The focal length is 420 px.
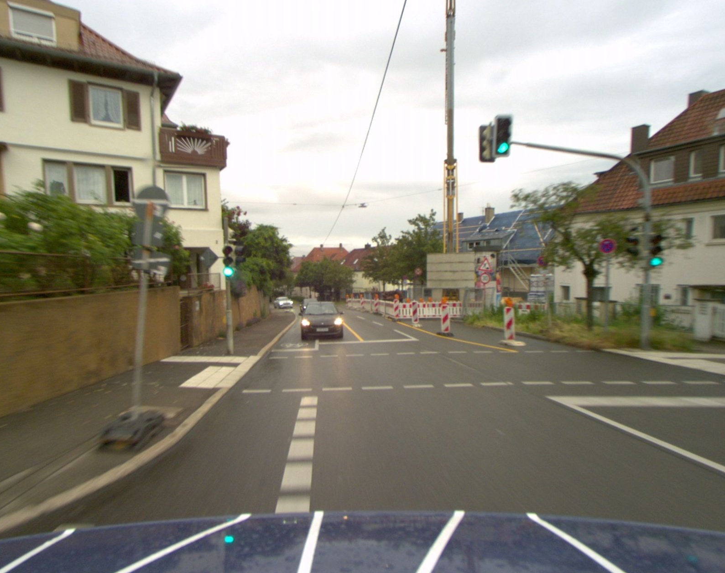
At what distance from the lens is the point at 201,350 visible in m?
12.8

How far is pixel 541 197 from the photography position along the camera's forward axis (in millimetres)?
14021

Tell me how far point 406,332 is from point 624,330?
7911mm

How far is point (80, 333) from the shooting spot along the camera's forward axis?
6.36 metres

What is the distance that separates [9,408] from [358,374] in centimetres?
630

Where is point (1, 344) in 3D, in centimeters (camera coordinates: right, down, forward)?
(-454, 72, 471)

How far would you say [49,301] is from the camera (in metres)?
6.50

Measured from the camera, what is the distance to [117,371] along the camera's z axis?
7511mm

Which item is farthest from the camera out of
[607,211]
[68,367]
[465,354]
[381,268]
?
[381,268]

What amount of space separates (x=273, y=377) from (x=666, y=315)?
16.5 meters

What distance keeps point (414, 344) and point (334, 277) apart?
4861 cm

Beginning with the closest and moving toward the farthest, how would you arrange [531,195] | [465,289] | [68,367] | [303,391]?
[68,367] < [303,391] < [531,195] < [465,289]

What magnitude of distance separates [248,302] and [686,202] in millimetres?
21351

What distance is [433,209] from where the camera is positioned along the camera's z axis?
34.9 m

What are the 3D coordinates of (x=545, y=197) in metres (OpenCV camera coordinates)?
(5.56, -2.75, 13.77)

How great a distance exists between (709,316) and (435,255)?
16513 mm

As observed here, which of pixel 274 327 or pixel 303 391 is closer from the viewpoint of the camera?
pixel 303 391

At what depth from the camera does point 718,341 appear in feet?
45.8

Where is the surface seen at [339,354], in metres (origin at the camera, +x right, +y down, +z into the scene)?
(-0.79, 2.05, 12.44)

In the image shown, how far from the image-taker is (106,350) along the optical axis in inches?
282

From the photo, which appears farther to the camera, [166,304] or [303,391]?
[166,304]

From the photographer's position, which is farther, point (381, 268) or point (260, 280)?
point (381, 268)

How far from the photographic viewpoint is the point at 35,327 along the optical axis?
5.30 m
